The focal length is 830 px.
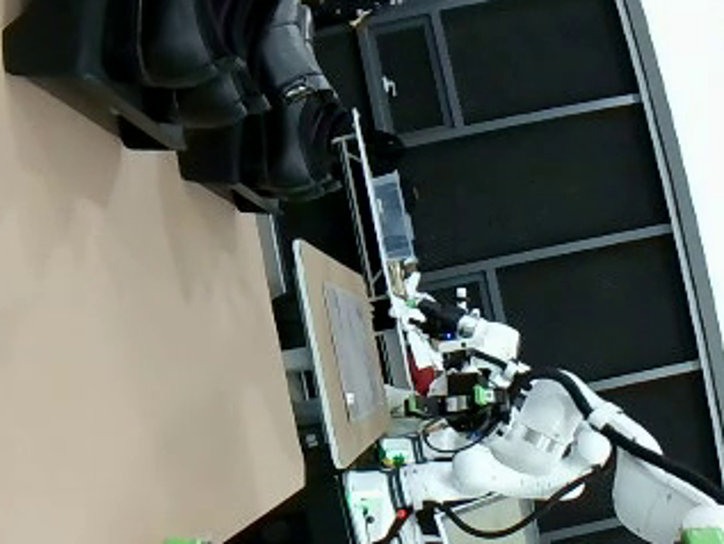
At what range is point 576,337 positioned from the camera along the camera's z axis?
5.012 metres

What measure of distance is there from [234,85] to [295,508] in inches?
63.27

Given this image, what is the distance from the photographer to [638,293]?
194.85 inches

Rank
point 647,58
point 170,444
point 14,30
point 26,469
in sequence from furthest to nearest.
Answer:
point 647,58, point 170,444, point 14,30, point 26,469

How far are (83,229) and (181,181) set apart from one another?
11.15 inches

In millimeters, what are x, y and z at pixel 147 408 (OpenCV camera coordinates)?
(-191, 117, 707)

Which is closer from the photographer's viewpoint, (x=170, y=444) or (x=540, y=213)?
(x=170, y=444)

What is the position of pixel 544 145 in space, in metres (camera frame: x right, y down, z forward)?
(1.165, -0.826, 5.201)

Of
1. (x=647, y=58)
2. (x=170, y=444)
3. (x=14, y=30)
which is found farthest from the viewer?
(x=647, y=58)

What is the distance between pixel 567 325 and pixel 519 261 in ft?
1.649

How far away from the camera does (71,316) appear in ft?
1.983

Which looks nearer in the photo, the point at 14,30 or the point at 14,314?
the point at 14,314

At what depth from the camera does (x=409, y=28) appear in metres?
5.520

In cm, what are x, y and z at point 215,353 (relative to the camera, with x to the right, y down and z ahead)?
(-16.8, 9.1, 93.3)

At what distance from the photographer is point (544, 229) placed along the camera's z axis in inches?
202.38

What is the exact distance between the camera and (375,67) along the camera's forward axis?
5.538 meters

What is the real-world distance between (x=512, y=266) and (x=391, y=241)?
78.9cm

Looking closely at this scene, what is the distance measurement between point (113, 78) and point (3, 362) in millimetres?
236

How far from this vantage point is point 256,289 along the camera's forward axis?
1166 mm

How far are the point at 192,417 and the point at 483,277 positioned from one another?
4.461m

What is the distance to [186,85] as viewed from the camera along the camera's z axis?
62.3 cm

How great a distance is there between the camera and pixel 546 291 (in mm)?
5090
